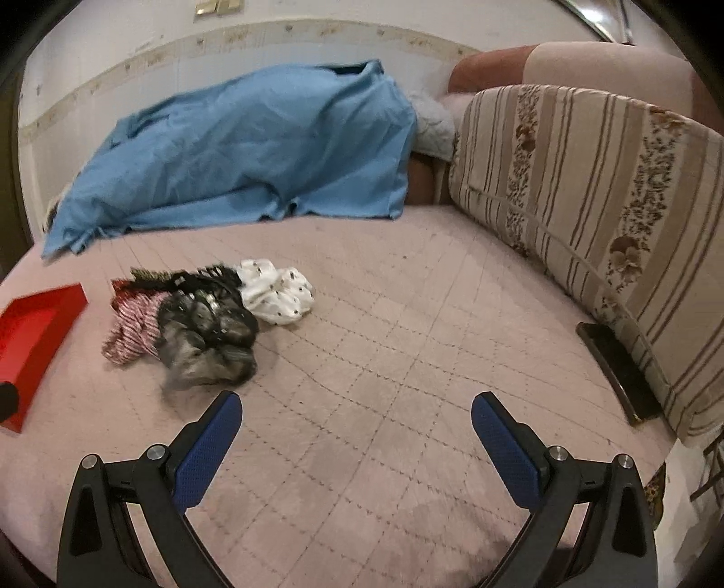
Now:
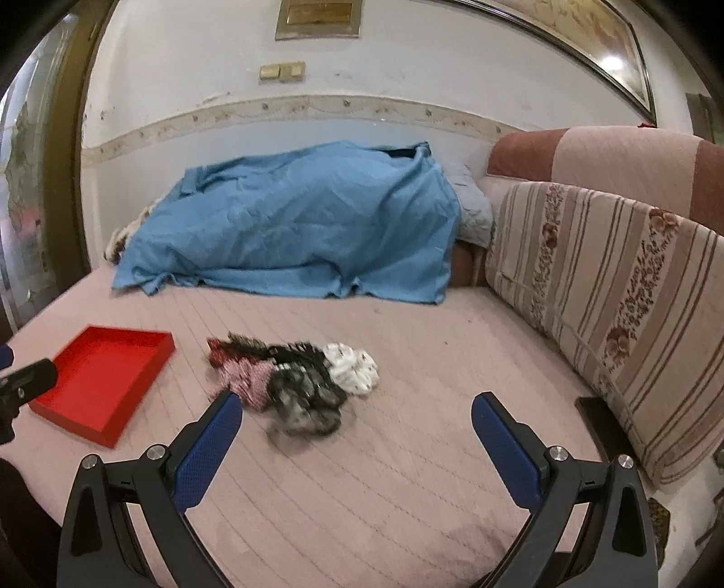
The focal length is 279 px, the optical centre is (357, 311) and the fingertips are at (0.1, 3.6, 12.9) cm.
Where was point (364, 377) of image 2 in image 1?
[290, 300]
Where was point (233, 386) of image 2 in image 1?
[125, 330]
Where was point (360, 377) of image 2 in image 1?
[284, 299]
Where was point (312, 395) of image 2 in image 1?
[209, 328]
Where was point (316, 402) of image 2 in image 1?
[212, 337]
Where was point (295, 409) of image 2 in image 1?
[182, 349]
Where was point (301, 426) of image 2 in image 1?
[190, 372]
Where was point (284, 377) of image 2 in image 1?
[174, 307]
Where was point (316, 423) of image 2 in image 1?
[214, 367]
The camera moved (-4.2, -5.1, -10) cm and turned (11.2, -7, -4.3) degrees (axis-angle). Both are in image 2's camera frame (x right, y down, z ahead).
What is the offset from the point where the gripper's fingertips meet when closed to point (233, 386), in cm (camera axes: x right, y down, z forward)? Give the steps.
Same point in image 1: (125, 330)
Lens distortion: too large to triangulate
Estimated depth ≈ 31.6 cm
Right of the camera ≈ -15.5 cm
Down from the camera ≈ 9.4 cm
Offset = (right, down, depth) - fingertips = (-15.5, 9.4, 31.6) - (0.1, 3.6, 12.9) = (-15.6, 5.8, 18.7) cm
Between the fingers? no
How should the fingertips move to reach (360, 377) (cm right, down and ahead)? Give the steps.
Same point in image 1: (284, 299)
Lens distortion: small
Without the rotation = (284, 299) rotated by (-11.2, 7, 4.3) degrees = (318, 349)
Shift in x = 318 - 360 = -42 px
Pixels from centre = 318 - 357 = -39 px
Depth = (focal length × move right - pixels from centre × move ahead) / shift = (279 × (-4.2) - (-39) × (-10)) / (-42) = (-1171.8 - 390) / (-42) = -1561.8 / (-42) = 37.2 cm
Right of the camera ≈ 0.5 cm
Down from the camera ≈ 8.9 cm
Offset = (right, down, depth) - fingertips = (0.5, 8.9, 37.2) - (0.1, 3.6, 12.9) = (0.4, 5.3, 24.3) cm
Between the fingers? no
